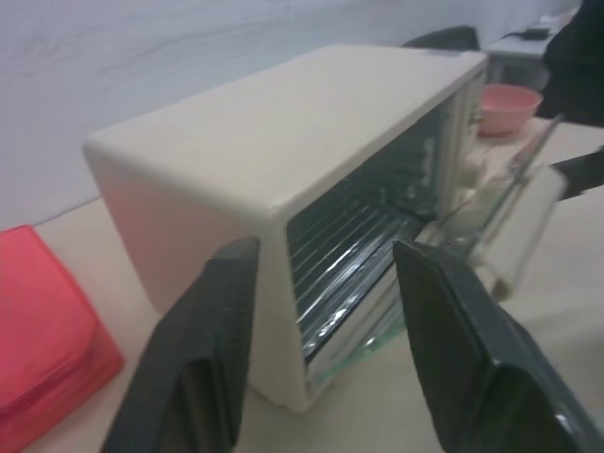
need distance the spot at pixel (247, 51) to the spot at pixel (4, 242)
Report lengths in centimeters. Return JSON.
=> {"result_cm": 45.9}
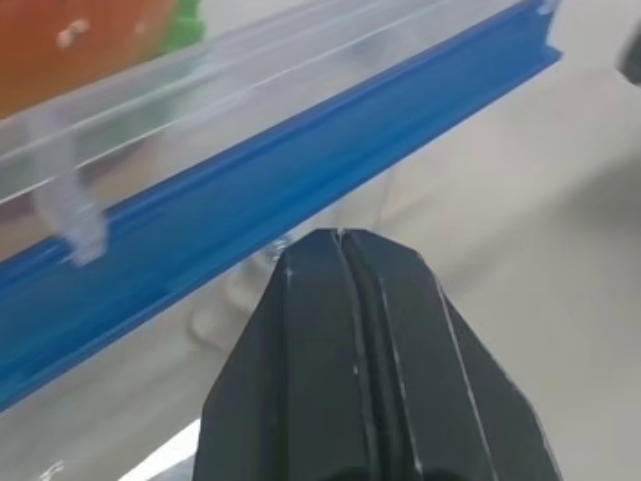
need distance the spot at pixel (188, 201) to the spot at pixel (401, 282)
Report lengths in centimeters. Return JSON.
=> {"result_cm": 5.7}
